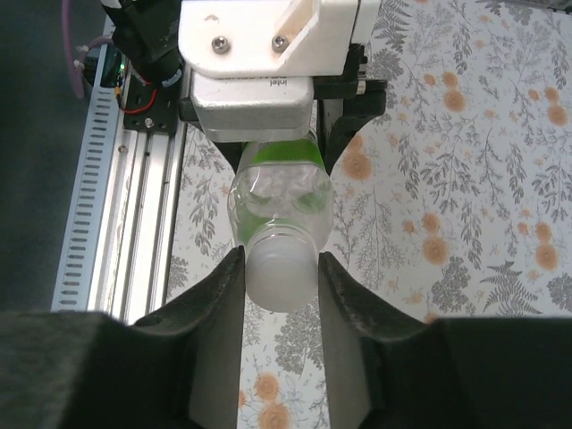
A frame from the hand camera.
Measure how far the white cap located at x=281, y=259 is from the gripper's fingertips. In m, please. Roughly 0.002 m.
